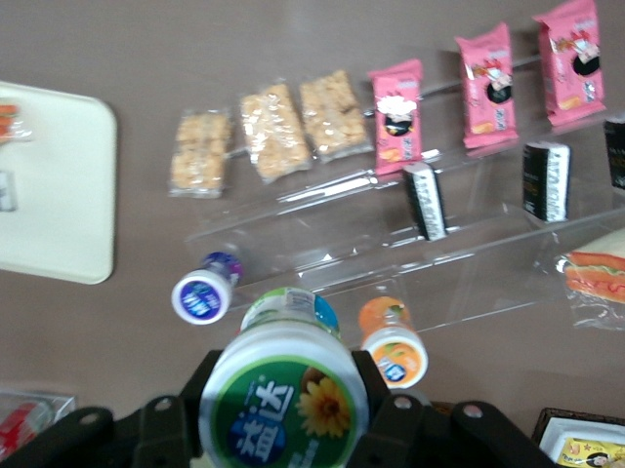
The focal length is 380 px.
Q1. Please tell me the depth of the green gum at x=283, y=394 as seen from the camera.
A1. approx. 11.7 cm

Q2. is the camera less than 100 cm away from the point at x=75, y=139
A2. yes

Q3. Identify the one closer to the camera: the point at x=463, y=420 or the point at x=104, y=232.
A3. the point at x=463, y=420

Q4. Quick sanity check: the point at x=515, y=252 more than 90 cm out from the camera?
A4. no

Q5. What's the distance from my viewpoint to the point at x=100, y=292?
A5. approx. 57.0 cm

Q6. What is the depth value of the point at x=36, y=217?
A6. approx. 54.0 cm

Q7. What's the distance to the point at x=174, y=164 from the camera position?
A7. approx. 46.7 cm

